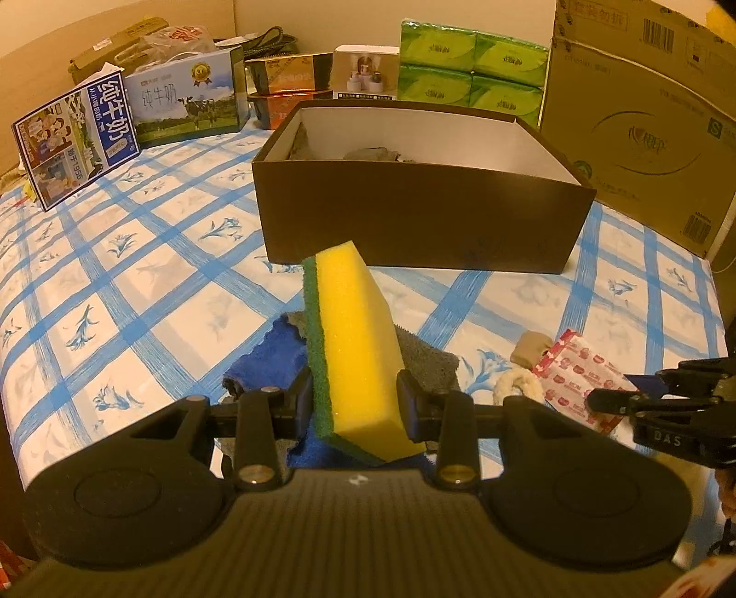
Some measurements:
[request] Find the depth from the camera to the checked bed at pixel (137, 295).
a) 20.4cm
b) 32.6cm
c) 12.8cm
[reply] b
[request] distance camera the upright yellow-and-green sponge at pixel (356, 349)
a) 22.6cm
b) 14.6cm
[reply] b
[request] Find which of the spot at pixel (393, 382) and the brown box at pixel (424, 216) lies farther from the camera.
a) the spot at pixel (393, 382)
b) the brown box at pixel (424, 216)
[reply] b
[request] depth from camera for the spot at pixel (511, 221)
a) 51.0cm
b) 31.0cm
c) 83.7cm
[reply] b
